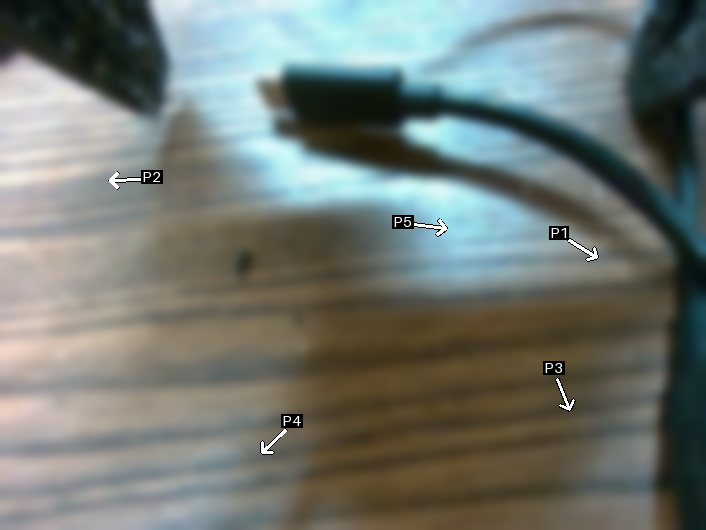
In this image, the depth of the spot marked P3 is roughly sixty-nine millimetres.
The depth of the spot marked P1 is seventy-nine millimetres.
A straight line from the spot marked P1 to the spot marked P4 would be sixty-three millimetres long.
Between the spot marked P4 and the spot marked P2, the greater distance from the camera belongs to the spot marked P2.
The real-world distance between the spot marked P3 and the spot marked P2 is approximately ninety-four millimetres.
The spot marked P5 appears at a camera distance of eighty-five millimetres.
